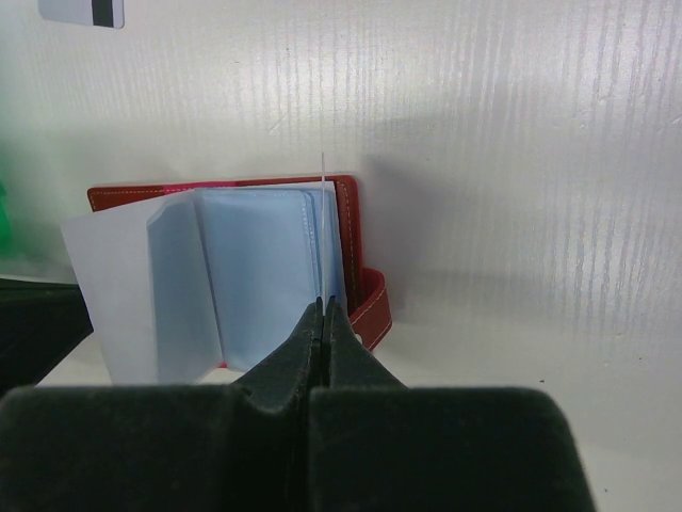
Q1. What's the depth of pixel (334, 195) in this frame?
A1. 180 mm

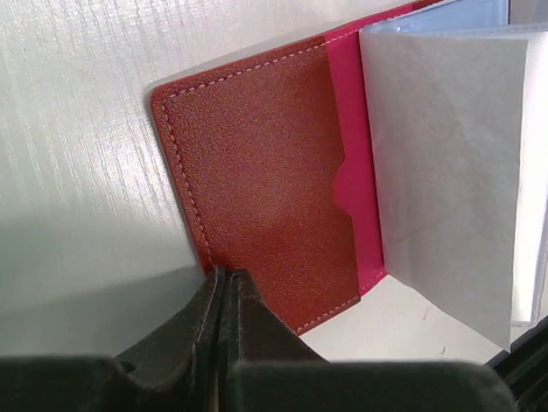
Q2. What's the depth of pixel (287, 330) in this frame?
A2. 91 mm

